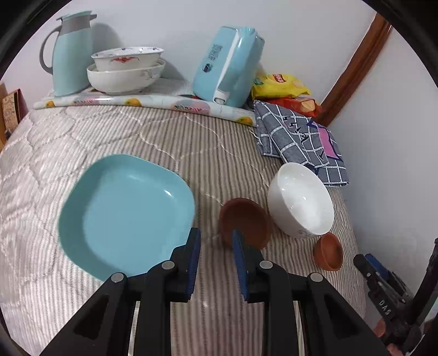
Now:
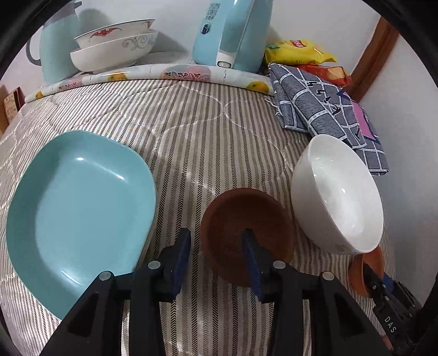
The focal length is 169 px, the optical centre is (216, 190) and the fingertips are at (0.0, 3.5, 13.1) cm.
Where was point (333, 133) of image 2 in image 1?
[297, 160]
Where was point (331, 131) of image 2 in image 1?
[296, 158]
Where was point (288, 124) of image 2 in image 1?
[266, 152]
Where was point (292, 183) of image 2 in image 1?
[268, 194]
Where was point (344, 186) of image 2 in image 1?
[305, 195]
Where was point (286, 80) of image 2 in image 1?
[267, 118]
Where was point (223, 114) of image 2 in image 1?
[220, 145]
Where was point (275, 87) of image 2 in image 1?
[258, 122]
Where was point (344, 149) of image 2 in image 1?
[305, 171]
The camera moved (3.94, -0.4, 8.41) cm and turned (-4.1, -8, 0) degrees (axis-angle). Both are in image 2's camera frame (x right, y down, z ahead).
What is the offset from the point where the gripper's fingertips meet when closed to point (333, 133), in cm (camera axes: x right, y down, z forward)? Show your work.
In image 1: (297, 160)
Lens distortion: too large to triangulate
Depth ≈ 15.5 cm
Right of the camera ≈ 13.7 cm
Down from the camera ≈ -6.7 cm
Offset = (right, down, depth) - fingertips = (13.7, -6.7, 15.5) - (0.0, 3.5, 13.1) = (13.7, -10.2, 2.4) cm
If I closed now, would that point be between the fingertips? no
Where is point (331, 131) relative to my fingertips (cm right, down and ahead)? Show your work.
In image 1: (296, 158)
Lens distortion: too large to triangulate
Depth ≈ 15.6 cm
Right of the camera ≈ 13.6 cm
Down from the camera ≈ -7.0 cm
Offset = (right, down, depth) - fingertips = (13.6, -7.0, 15.6) - (0.0, 3.5, 13.1) = (13.6, -10.5, 2.5) cm
If I closed now, would that point be between the fingertips? no
